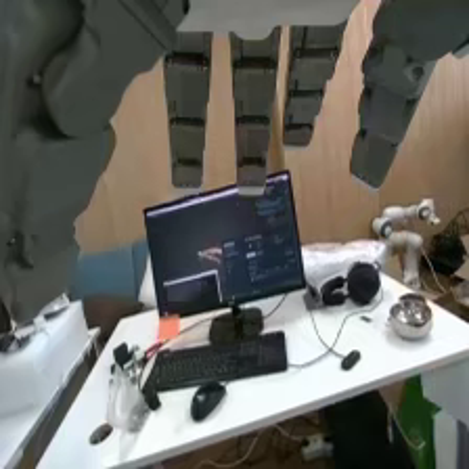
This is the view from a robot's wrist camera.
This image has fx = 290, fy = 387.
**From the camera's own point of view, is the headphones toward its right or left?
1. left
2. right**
2

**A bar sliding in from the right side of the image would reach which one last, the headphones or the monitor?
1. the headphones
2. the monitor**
2

